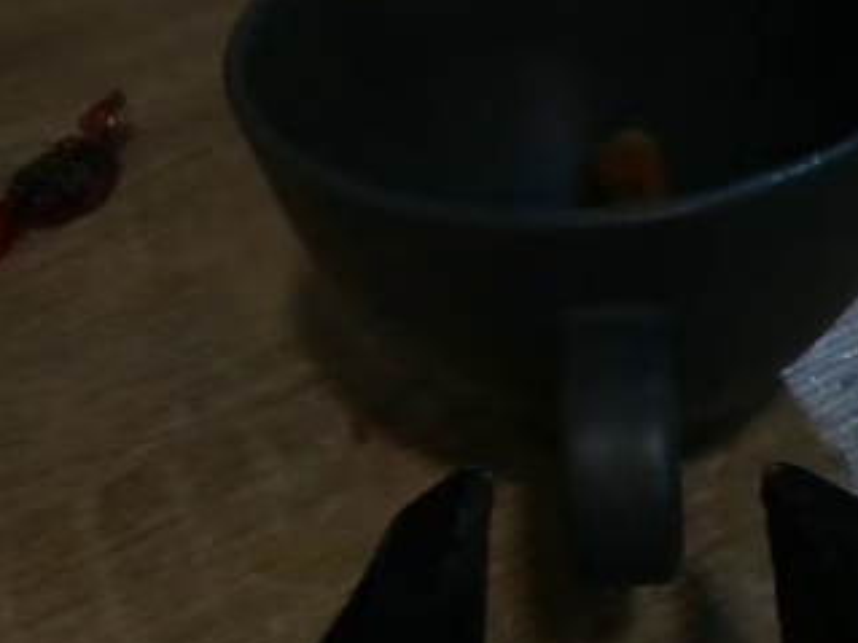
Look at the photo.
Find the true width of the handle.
1.2 cm
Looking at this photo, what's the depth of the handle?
10.6 cm
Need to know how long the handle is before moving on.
2.9 cm
